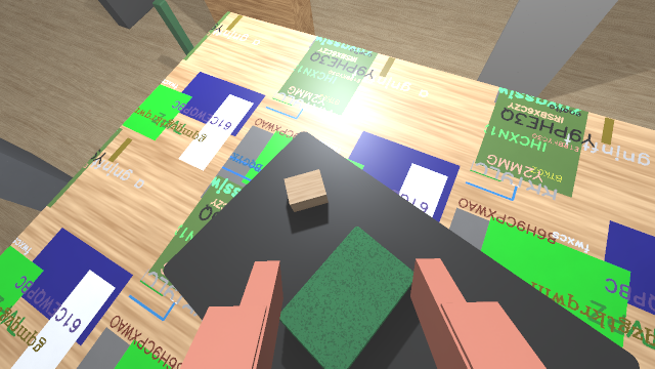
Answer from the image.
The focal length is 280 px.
<question>Could you tell me how far apart the block at (x=306, y=191) and pixel (x=415, y=90) really are, in cm? A rough figure will do. Number only.</question>
<answer>19</answer>
<question>The sponge at (x=347, y=300) is how far from the camera, in cm? A rough figure will do. Number only.</question>
<answer>23</answer>
<question>Give me the range from the camera to pixel (x=185, y=166). (in cm) A rough figure will do. Number only.</question>
<answer>34</answer>
<question>how far away is pixel (x=415, y=90) from the camera in this shot
(in cm) A rough figure will do. Number only.</question>
<answer>35</answer>
<question>What distance is pixel (x=650, y=328) from the camera at, in cm? A rough figure will do. Number only.</question>
<answer>23</answer>
<question>Of pixel (x=615, y=32) and pixel (x=115, y=278), which lies nearer to the camera?</question>
<answer>pixel (x=115, y=278)</answer>
<question>what depth is the block at (x=306, y=191) at
(in cm) A rough figure will do. Number only.</question>
<answer>28</answer>
<question>Check which of pixel (x=415, y=142) and pixel (x=628, y=52) is farther from the camera.</question>
<answer>pixel (x=628, y=52)</answer>
